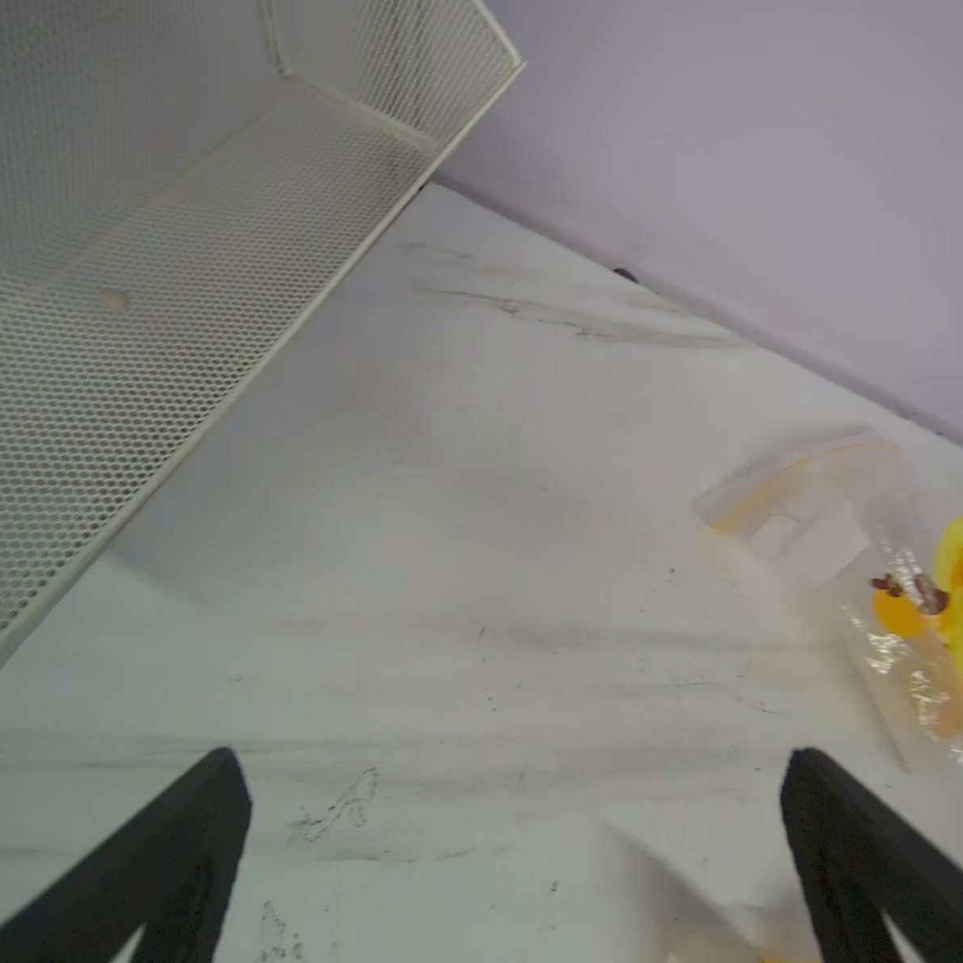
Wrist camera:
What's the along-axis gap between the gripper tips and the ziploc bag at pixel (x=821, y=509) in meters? 0.224 m.
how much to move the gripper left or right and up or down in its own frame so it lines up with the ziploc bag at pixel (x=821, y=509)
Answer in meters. Right by 0.182 m and down by 0.080 m.
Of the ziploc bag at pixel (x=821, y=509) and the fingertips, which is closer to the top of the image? The ziploc bag at pixel (x=821, y=509).
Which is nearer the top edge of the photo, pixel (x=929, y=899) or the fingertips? The fingertips.
